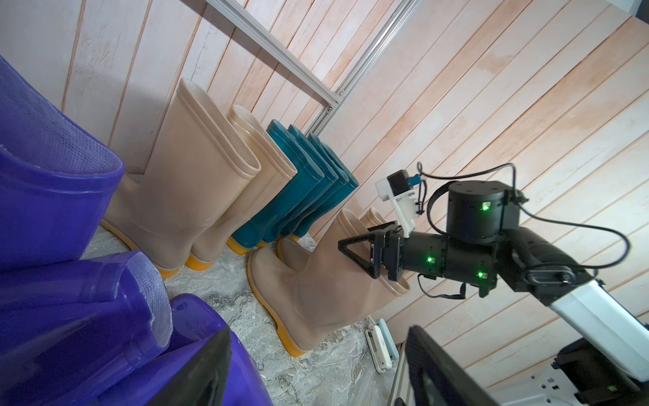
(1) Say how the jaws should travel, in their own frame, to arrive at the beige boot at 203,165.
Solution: left 14.6 centimetres, then up 0.2 centimetres, then forward 21.9 centimetres
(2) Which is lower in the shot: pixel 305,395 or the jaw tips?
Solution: pixel 305,395
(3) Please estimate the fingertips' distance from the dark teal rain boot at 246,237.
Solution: 44.0 centimetres
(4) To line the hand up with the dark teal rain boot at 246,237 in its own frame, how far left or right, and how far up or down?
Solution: left 16.0 centimetres, then down 19.6 centimetres
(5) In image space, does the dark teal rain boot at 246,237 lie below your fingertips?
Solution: no
